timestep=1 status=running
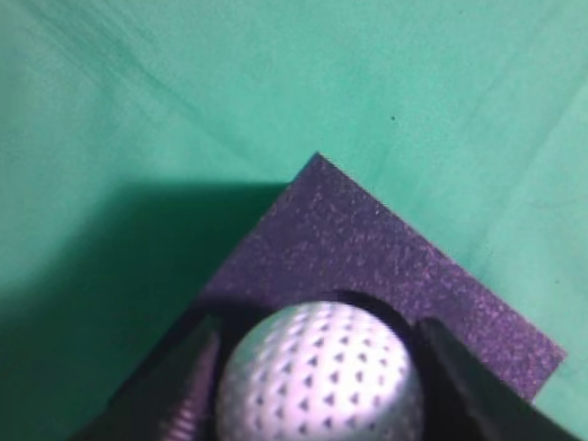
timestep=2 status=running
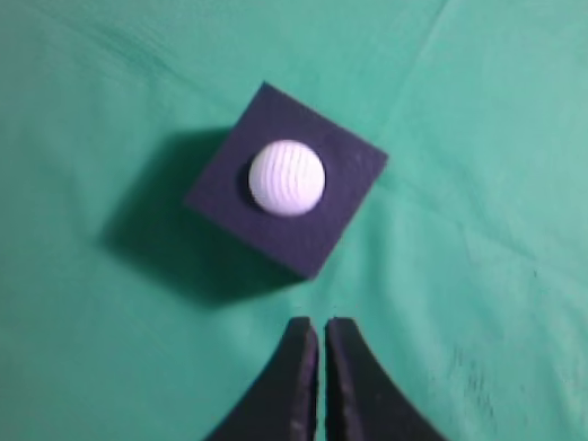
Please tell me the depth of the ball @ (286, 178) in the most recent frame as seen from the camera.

28.6 centimetres.

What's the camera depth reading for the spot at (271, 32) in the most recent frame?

39.5 centimetres.

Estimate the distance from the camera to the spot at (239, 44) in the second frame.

39.6 centimetres.

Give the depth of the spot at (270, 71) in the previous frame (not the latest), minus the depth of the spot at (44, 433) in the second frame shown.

-15.0 centimetres.

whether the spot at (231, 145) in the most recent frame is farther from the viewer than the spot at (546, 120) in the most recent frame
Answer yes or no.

No.

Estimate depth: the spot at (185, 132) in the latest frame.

39.3 centimetres.

